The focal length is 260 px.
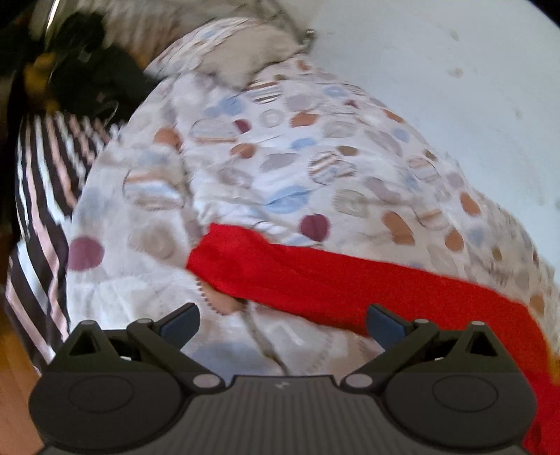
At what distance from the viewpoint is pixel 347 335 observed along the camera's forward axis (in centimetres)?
18.9

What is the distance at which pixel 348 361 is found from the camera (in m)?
0.17

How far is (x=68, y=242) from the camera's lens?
7.12 inches

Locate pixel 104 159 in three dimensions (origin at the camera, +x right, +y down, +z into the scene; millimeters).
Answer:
(-250, -117, 286)

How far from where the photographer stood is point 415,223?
366 mm

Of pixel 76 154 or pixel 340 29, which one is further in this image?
pixel 340 29

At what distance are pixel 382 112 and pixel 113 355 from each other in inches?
27.36

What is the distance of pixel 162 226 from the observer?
23.6 centimetres

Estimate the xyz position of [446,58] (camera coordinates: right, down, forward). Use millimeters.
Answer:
(869, -986, 908)

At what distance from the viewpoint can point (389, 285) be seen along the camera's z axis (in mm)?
254

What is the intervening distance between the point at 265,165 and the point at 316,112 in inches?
7.54

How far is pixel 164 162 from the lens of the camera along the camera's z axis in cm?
33.0

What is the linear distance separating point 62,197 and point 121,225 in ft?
0.37

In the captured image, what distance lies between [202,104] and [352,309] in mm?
465

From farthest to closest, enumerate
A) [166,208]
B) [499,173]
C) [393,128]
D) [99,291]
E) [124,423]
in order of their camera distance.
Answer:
[499,173], [393,128], [166,208], [99,291], [124,423]

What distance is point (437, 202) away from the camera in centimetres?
44.5

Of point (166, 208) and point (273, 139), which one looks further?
point (273, 139)
